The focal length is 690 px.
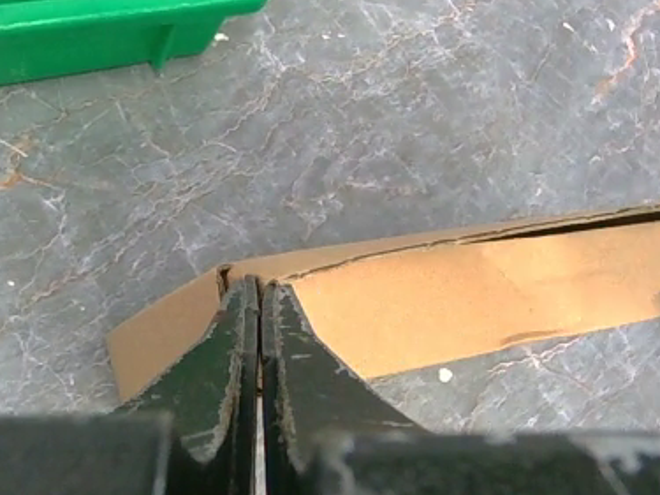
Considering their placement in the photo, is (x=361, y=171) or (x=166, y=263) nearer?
(x=166, y=263)

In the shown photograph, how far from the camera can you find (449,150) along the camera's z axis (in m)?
0.396

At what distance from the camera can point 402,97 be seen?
1.294 feet

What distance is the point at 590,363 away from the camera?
381 mm

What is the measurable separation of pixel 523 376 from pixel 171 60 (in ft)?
0.776

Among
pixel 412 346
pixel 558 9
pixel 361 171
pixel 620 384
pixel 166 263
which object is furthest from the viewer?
pixel 558 9

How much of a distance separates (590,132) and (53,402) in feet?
1.192

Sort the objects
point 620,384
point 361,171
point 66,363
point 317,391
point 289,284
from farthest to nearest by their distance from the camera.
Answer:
1. point 620,384
2. point 361,171
3. point 66,363
4. point 289,284
5. point 317,391

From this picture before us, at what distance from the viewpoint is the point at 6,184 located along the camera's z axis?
27.6 centimetres

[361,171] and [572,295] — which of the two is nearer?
[572,295]

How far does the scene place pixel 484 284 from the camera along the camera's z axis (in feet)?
0.606

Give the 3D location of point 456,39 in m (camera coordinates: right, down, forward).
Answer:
(0.079, -0.131, 0.435)

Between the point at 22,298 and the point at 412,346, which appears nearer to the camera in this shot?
the point at 412,346

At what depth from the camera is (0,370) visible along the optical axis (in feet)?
0.820

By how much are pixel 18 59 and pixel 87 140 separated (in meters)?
0.046

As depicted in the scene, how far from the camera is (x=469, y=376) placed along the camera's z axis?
344mm

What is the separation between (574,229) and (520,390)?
0.551 feet

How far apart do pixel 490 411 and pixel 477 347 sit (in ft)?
0.562

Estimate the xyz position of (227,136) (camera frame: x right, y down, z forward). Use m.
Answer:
(-0.050, -0.054, 0.333)

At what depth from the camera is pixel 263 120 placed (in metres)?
0.345

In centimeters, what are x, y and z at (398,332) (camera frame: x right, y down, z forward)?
(1.6, 2.0, 17.0)

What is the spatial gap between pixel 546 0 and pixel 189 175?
12.44 inches

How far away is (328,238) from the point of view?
337 mm
